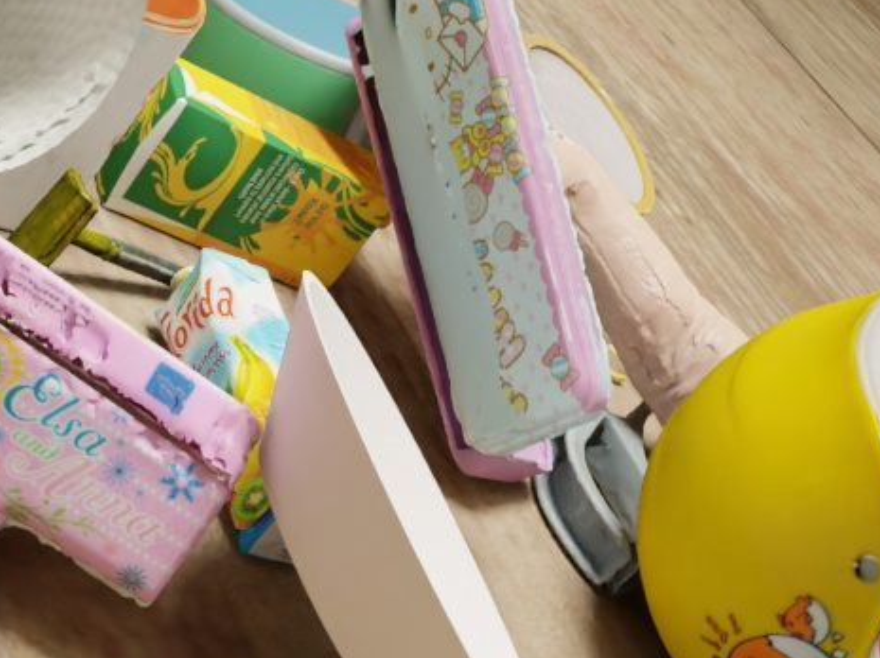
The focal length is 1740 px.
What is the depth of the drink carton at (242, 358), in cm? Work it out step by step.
Opposite edges: (183, 270), (288, 563)
True span ≈ 11.3 cm
Apparent span = √((288 − 183)² + (563 − 270)²) = 311 px
Depth = focal length × true span / apparent span = 1740 × 11.3 / 311 = 63.2 cm
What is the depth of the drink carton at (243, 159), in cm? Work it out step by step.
Opposite edges: (129, 127), (367, 241)
True span ≈ 11.4 cm
Apparent span = √((367 − 129)² + (241 − 127)²) = 264 px
Depth = focal length × true span / apparent span = 1740 × 11.4 / 264 = 75.1 cm
